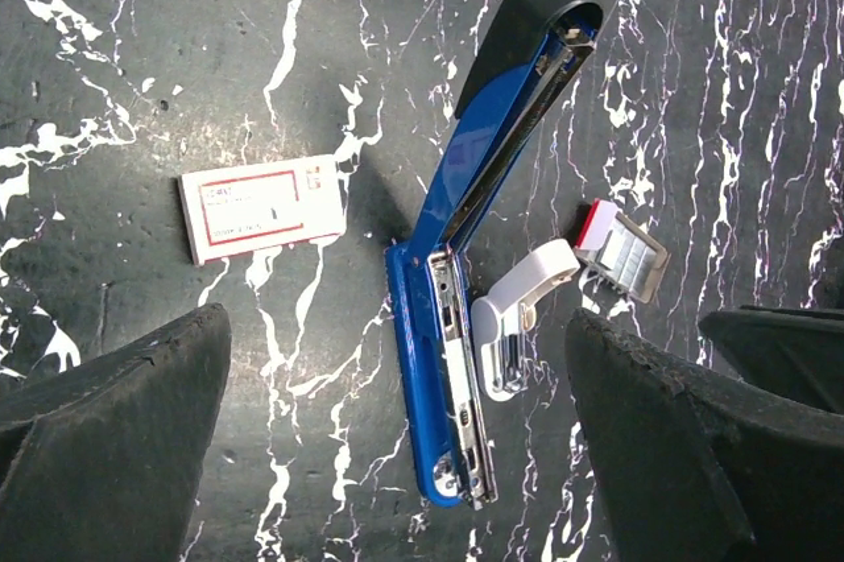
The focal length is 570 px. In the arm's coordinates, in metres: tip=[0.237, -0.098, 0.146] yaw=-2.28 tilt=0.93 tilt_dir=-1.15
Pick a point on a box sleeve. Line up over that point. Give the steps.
Box sleeve: pixel (263, 210)
Where the gripper would land: (255, 273)
Error right in the picture ≈ -0.001 m
Error up in the picture ≈ 0.029 m
Picture right, in the arm's axes = (cos(yaw), sin(yaw)) = (cos(-2.28), sin(-2.28)) = (-0.651, -0.759)
Picture up, in the arm's axes = (-sin(yaw), cos(yaw)) = (0.759, -0.651)
Move = error right × picture right + error up × picture up = -0.001 × (-0.651, -0.759) + 0.029 × (0.759, -0.651) = (0.023, -0.018) m
New position = tip + move = (0.237, -0.098) + (0.023, -0.018) = (0.260, -0.116) m
Length of the move = √(0.023² + (-0.018)²) = 0.029 m
Lined up before the move (within 0.02 m)? 0.029 ≥ 0.02, so no
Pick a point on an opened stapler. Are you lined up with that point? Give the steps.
Opened stapler: pixel (476, 168)
Where the gripper would land: (255, 273)
Error right in the picture ≈ 0.065 m
Error up in the picture ≈ 0.045 m
Picture right, in the arm's axes = (cos(yaw), sin(yaw)) = (cos(-2.28), sin(-2.28)) = (-0.651, -0.759)
Picture up, in the arm's axes = (-sin(yaw), cos(yaw)) = (0.759, -0.651)
Move = error right × picture right + error up × picture up = 0.065 × (-0.651, -0.759) + 0.045 × (0.759, -0.651) = (-0.008, -0.079) m
New position = tip + move = (0.237, -0.098) + (-0.008, -0.079) = (0.229, -0.177) m
Length of the move = √((-0.008)² + (-0.079)²) = 0.079 m
Lined up (within 0.02 m)? 0.079 ≥ 0.02, so no
